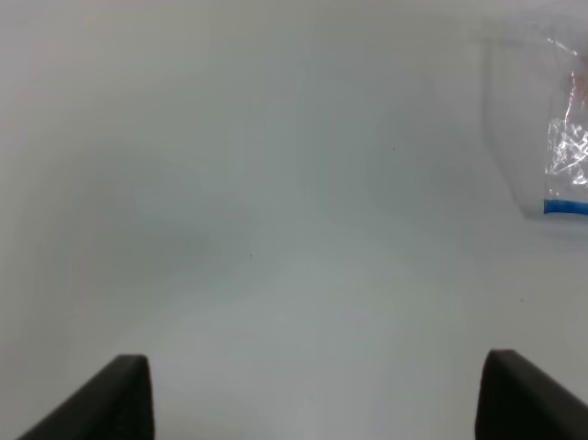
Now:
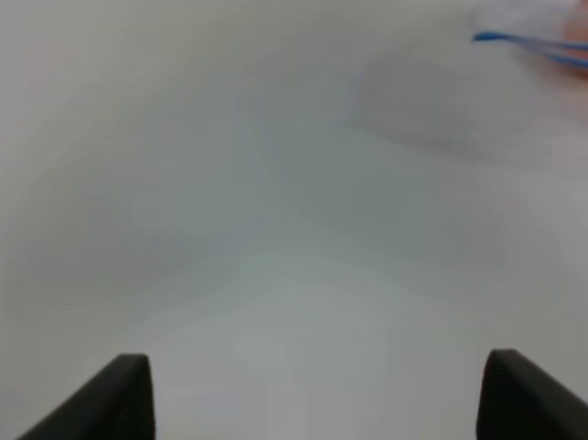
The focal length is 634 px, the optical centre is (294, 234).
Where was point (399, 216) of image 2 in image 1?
[442, 200]
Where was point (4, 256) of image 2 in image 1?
[47, 199]
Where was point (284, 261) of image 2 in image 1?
[323, 232]
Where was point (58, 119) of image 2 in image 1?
[109, 74]
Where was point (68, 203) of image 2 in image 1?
[113, 155]
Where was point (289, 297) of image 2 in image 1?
[326, 267]
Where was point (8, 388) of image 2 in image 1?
[42, 326]
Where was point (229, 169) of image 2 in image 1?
[275, 138]
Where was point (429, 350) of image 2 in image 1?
[464, 333]
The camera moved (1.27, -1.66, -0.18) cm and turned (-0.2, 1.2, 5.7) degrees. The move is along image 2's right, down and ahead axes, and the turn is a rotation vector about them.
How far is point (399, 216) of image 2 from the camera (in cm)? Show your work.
Same point in image 1: (442, 200)
Lens distortion: small
With the camera's turn undone = (442, 200) rotated by (0.2, -1.2, -5.7) degrees = (424, 184)
Shift in y = 184 - 216 = -32 px
Pixels from centre = 184 - 234 = -50 px
Depth = (focal length × move down - pixels from centre × move ahead) / shift = (634 × (-1.66) - (-50) × (-0.18)) / (-32) = (-1052.44 - 9) / (-32) = -1061.44 / (-32) = 33.2 cm
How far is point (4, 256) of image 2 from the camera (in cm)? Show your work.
Same point in image 1: (47, 199)
Lens distortion: small
With the camera's turn undone = (47, 199) rotated by (0.2, -1.2, -5.7) degrees = (29, 222)
Shift in y = 222 - 256 = -34 px
Pixels from centre = 222 - 234 = -12 px
Depth = (focal length × move down - pixels from centre × move ahead) / shift = (634 × (-1.66) - (-12) × (-0.18)) / (-34) = (-1052.44 - 2.16) / (-34) = -1054.6 / (-34) = 31.0 cm
